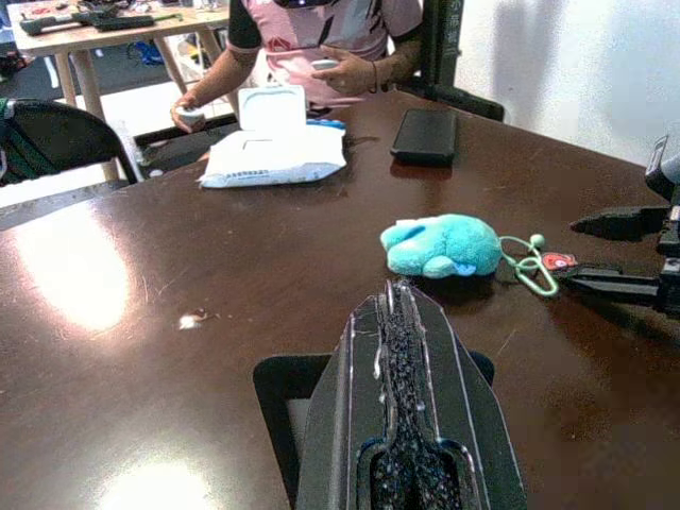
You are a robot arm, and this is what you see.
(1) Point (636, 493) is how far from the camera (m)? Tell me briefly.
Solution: From the lens, point (636, 493) is about 0.224 meters away.
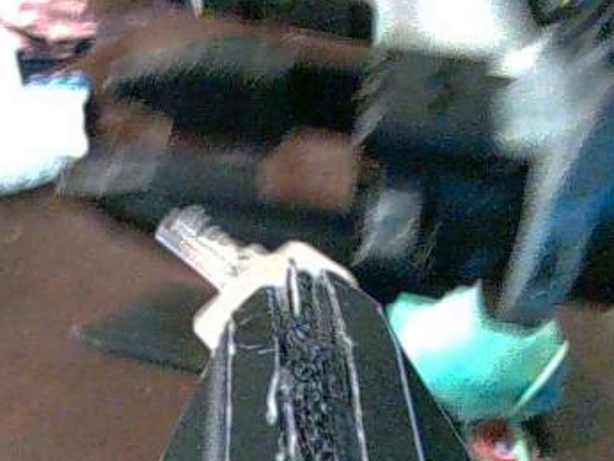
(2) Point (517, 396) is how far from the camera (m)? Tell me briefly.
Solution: From the lens, point (517, 396) is about 0.298 meters away.
